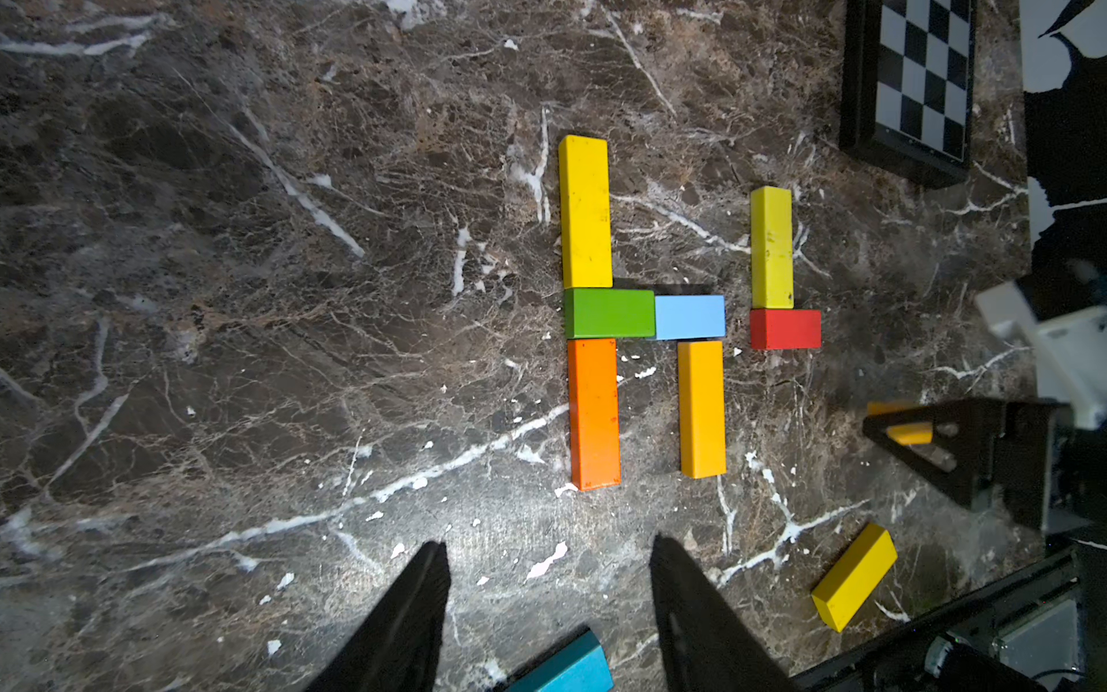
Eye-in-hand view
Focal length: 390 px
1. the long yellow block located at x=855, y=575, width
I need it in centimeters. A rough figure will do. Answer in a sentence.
The long yellow block located at x=855, y=575 is approximately 4 cm in width.
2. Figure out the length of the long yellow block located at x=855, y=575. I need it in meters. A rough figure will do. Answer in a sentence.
The longest measurement of the long yellow block located at x=855, y=575 is around 0.09 m.
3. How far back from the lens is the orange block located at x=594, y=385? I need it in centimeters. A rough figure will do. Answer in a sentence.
The camera sees the orange block located at x=594, y=385 at a depth of 25 cm.
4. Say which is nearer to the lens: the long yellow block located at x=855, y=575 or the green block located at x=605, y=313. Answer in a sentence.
Between the long yellow block located at x=855, y=575 and the green block located at x=605, y=313, the one more in the foreground is the green block.
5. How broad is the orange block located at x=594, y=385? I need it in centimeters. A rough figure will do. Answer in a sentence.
To grasp the orange block located at x=594, y=385, the gripper must open about 3 cm.
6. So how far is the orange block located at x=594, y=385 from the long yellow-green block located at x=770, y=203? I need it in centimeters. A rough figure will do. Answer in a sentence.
The estimated distance from the long yellow-green block located at x=770, y=203 to the orange block located at x=594, y=385 is 20 cm.
